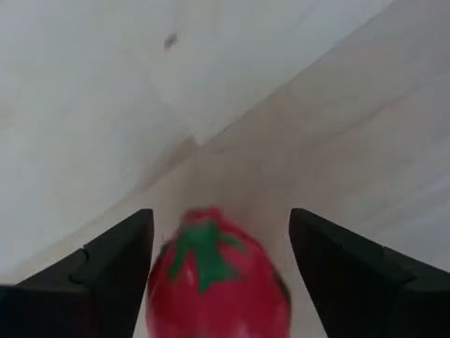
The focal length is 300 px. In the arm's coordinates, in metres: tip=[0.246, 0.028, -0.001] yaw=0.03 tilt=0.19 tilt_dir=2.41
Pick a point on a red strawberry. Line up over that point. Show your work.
Red strawberry: at (217, 290)
Going straight down, the gripper lands at: (224, 224)
Gap right in the image ~ 0.000 m
Gap up in the image ~ -0.009 m
Image right, in the arm's axes = (cos(yaw), sin(yaw)) = (cos(0.03), sin(0.03)) = (1.000, 0.030)
Image up, in the arm's axes = (-sin(yaw), cos(yaw)) = (-0.030, 1.000)
Move = gap right * image right + gap up * image up = 0.000 * (1.000, 0.030) + (-0.009) * (-0.030, 1.000) = (0.000, -0.009) m
Goal = tip + move = (0.246, 0.028) + (0.000, -0.009) = (0.246, 0.019) m
Distance to move = sqrt(0.000**2 + (-0.009)**2) = 0.009 m
Already lined up (within 0.02 m)? 0.009 < 0.02, so yes
